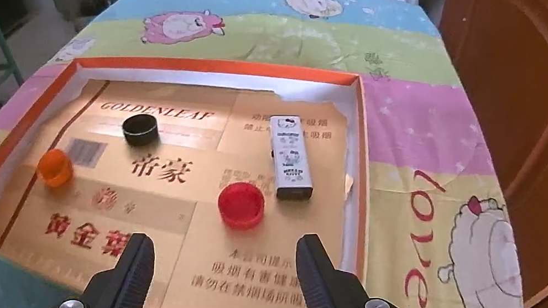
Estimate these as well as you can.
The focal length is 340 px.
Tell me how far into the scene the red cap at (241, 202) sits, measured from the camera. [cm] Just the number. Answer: 22.4
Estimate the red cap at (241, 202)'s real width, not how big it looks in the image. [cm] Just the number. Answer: 3.0
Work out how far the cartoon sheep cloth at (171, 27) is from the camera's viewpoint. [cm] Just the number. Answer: 44.7
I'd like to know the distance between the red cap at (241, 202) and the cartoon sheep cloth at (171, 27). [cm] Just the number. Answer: 31.6
